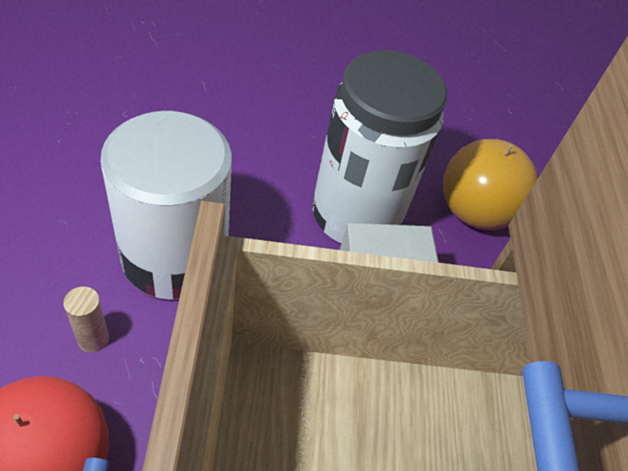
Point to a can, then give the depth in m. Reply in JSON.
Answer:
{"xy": [162, 193], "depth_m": 0.345}

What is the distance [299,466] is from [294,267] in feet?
0.401

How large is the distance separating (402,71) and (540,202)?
15.7 cm

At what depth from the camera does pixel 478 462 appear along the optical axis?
382 mm

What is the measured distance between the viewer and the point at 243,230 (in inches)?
18.64

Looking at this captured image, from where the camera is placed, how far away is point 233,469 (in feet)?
1.182

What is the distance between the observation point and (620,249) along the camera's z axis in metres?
0.209

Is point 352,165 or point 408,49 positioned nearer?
point 352,165

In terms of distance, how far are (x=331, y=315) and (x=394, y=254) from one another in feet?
0.213

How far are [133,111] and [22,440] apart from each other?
307 mm

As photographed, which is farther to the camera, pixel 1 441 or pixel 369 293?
pixel 369 293

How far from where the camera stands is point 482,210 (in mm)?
465

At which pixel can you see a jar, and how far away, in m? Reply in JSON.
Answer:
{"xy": [377, 140], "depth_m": 0.385}

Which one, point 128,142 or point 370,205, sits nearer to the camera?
point 128,142

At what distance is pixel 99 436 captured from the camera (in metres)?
0.325

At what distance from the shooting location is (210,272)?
284 millimetres

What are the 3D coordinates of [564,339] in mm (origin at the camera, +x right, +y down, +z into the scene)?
(95, 40, 240)

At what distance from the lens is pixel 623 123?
0.713 ft

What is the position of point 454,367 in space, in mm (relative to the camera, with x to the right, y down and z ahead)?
(93, 87, 417)
